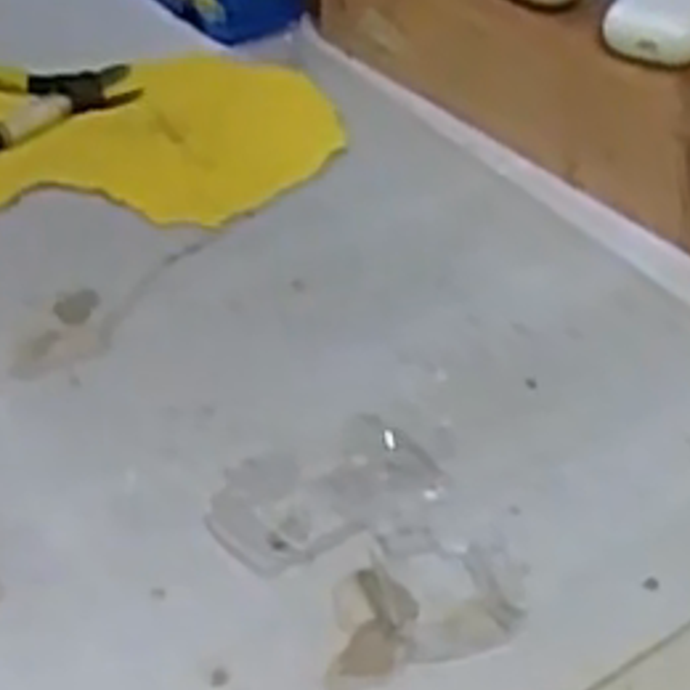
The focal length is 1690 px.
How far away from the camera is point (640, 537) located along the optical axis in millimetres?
572

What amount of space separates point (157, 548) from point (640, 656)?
0.16m

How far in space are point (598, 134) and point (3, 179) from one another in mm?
260

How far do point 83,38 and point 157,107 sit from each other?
8.0 centimetres

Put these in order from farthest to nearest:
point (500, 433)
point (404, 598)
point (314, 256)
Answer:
point (314, 256), point (500, 433), point (404, 598)

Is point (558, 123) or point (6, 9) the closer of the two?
point (558, 123)

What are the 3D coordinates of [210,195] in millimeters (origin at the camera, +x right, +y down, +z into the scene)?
(-58, -65, 739)

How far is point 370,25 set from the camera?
0.82 m

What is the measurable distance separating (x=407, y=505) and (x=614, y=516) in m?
0.07

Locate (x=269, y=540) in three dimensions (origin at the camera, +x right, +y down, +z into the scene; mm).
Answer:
(-26, 66, 568)

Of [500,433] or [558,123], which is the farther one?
[558,123]

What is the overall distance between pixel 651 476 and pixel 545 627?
0.08m

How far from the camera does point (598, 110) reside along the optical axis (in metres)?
0.75

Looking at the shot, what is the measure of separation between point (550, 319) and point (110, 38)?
0.929 ft

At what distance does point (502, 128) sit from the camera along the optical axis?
0.80 metres

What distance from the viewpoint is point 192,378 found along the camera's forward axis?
0.63 m

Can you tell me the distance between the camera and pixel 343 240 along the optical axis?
69.6 cm

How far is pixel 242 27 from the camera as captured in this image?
0.85 m

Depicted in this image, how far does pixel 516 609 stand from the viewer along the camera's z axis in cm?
54.7

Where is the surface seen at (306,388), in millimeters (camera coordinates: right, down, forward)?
(-14, 16, 618)

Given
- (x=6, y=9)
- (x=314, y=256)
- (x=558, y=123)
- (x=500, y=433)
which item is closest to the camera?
(x=500, y=433)

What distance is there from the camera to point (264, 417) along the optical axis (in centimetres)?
60.4

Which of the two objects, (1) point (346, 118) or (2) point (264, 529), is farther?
(1) point (346, 118)
